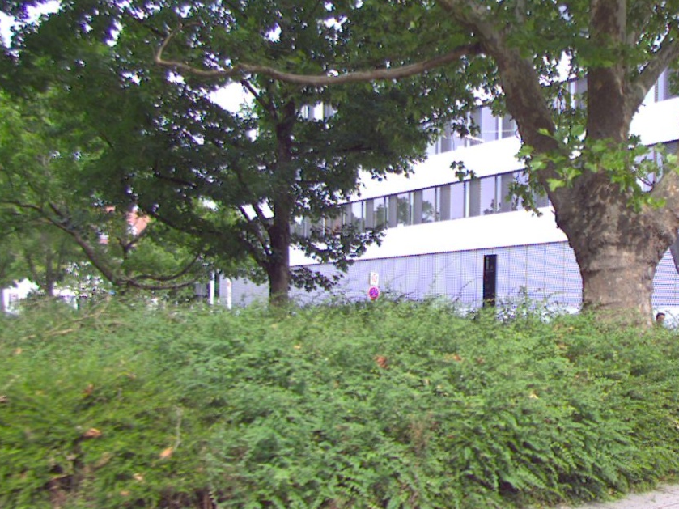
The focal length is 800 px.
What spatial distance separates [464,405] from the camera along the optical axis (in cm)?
587

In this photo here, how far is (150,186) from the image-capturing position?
17493mm

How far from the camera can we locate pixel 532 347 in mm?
6591

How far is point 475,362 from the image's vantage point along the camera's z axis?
21.6 feet

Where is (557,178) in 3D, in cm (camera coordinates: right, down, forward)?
(193, -65, 700)

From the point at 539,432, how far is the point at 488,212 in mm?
37279

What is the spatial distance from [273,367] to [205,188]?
10280 mm

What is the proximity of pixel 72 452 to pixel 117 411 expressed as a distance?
0.33 m

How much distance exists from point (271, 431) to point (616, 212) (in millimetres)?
4371

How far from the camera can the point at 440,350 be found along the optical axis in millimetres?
7057

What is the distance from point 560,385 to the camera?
6.21 meters

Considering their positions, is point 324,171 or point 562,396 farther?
point 324,171

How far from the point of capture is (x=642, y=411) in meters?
6.39

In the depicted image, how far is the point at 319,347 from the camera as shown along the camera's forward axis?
656 centimetres

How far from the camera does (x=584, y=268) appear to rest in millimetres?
7965

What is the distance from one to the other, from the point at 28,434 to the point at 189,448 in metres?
0.92

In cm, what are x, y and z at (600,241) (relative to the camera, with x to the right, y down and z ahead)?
(261, -14, 782)

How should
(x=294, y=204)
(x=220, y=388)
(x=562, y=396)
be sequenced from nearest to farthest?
(x=220, y=388)
(x=562, y=396)
(x=294, y=204)

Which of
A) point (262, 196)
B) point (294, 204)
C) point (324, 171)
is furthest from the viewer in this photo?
point (324, 171)

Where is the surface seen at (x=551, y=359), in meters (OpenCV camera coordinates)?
(1.70, 0.81, 6.24)

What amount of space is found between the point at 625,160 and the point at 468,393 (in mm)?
2888

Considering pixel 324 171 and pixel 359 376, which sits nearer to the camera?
pixel 359 376

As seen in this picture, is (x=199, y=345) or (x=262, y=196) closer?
(x=199, y=345)
